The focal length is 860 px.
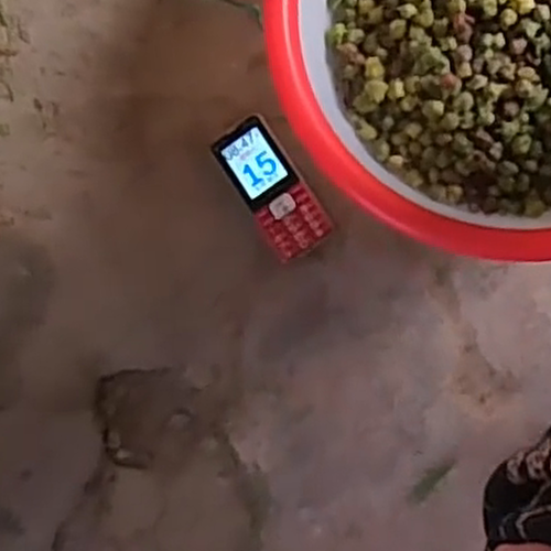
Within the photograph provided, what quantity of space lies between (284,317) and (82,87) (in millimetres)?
275

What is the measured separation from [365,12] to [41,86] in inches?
11.85

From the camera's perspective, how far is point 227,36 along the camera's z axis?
29.42 inches

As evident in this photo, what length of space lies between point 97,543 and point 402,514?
10.52 inches

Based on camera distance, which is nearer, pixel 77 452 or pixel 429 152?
pixel 429 152

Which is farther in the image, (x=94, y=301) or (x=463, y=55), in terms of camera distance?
(x=94, y=301)

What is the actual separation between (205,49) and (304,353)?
0.915 ft

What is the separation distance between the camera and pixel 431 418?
0.704 metres

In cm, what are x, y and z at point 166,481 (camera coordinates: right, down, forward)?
(-9.5, 17.9, 75.8)

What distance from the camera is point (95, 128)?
2.486 feet

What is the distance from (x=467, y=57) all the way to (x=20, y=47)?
0.400m

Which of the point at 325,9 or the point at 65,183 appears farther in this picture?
the point at 65,183

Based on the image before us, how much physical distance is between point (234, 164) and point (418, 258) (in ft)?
0.566

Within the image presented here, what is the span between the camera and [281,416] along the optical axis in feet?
2.395

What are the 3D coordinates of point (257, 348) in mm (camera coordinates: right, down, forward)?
(-15, 62, 733)

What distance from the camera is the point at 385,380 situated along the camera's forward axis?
2.333 feet

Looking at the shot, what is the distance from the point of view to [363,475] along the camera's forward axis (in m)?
0.715

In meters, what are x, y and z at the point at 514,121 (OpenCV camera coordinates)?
(0.182, -0.117, 0.645)

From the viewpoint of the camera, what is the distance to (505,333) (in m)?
0.698

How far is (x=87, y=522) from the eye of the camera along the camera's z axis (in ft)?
2.495

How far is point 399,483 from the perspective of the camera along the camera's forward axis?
0.716 metres
